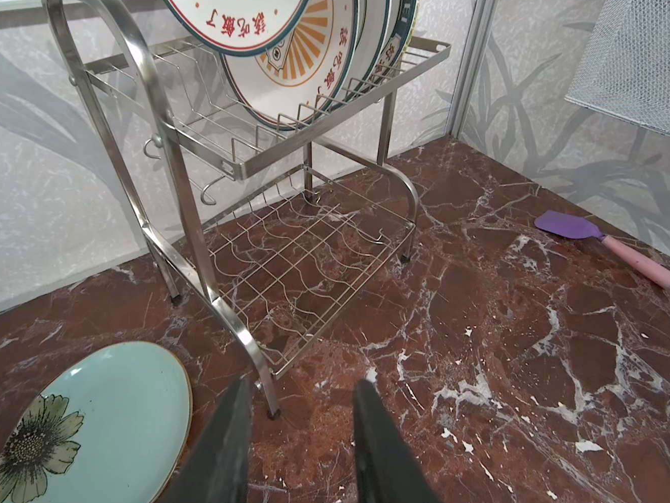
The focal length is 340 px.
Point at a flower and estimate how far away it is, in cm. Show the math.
Pixel: (38, 452)
Edge pixels: (8, 437), (63, 473)
Size in the image = sqrt((63 - 8)**2 + (473 - 437)**2) = 66 px
Real size ~ 7.4 cm
Distance from the camera = focal length * real size / size in the image = 340 * 7.4 / 66 = 38.1 cm
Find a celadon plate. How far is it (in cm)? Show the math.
Pixel: (95, 443)
Edge pixels: (16, 425), (188, 425)
Size in the image = 188 - 16 = 172 px
Real size ~ 19.7 cm
Distance from the camera = focal length * real size / size in the image = 340 * 19.7 / 172 = 38.9 cm
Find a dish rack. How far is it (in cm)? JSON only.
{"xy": [276, 262], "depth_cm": 59.0}
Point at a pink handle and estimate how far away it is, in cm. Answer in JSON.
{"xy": [667, 279], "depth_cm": 52.5}
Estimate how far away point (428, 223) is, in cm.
65.7
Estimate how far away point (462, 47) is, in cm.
82.1
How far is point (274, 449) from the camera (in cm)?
38.5
